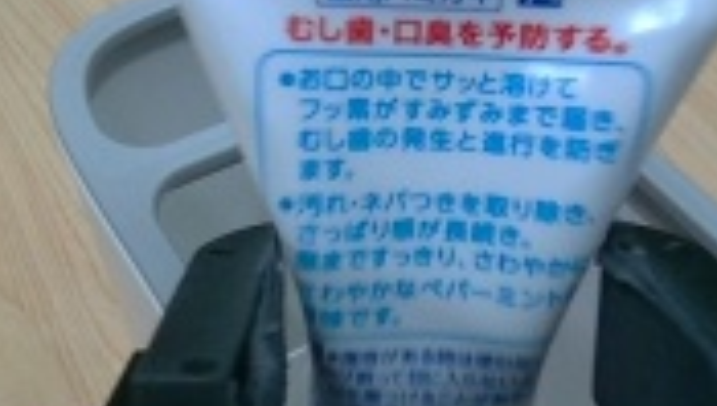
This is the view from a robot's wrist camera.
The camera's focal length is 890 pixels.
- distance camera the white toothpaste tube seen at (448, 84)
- Roughly 8.5 centimeters
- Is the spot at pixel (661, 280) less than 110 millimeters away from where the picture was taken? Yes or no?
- Yes
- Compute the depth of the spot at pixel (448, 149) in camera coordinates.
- Roughly 8.7 centimeters
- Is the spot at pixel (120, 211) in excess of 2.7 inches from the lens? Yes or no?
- Yes
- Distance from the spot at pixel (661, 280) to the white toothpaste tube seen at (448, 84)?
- Roughly 2.8 centimeters
